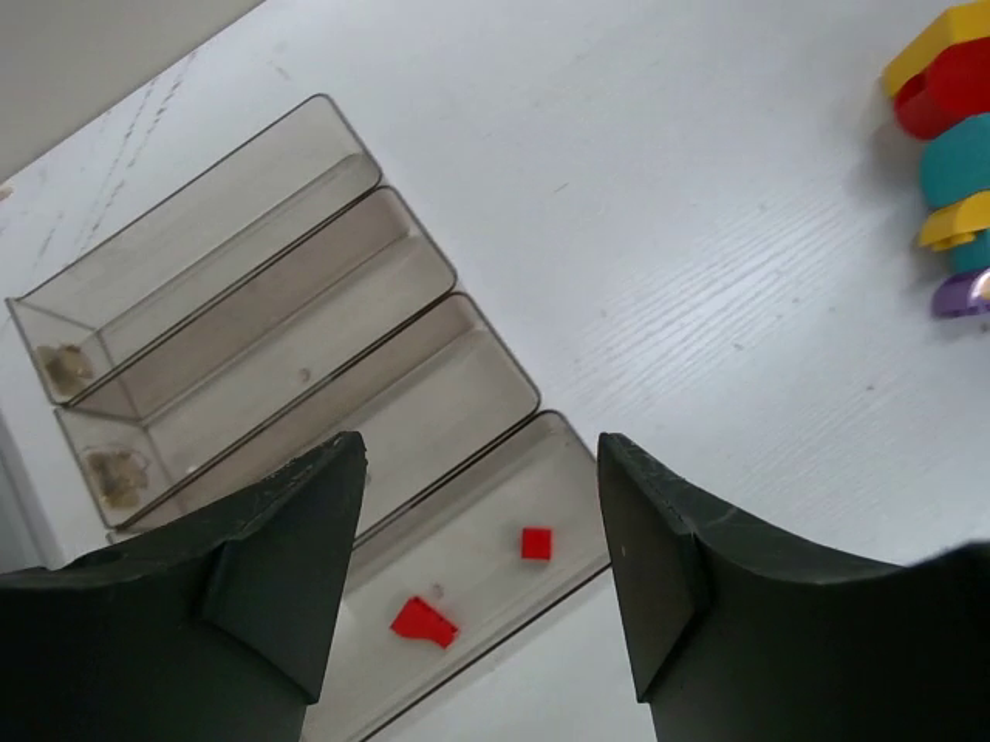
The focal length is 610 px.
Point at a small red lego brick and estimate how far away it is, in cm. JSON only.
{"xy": [418, 622], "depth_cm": 32.3}
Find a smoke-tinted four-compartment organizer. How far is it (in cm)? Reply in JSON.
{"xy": [280, 309], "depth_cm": 39.6}
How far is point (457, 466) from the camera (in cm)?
35.6
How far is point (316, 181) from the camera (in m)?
0.415
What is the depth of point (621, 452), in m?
0.127
